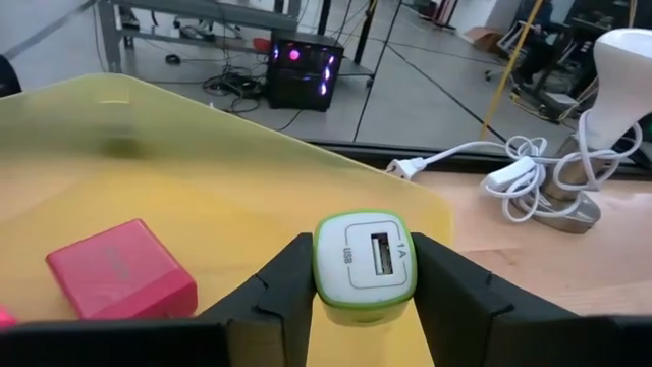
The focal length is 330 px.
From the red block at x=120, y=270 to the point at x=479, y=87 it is 450 cm.
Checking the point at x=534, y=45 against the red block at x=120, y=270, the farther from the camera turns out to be the point at x=534, y=45.
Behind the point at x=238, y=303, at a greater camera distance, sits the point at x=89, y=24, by 276 cm.
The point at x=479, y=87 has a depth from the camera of 401 cm.
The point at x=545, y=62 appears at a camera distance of 386 cm.
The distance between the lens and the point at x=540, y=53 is 389 cm.
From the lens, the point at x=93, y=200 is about 22 cm away.
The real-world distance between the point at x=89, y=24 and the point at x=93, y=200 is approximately 352 cm.
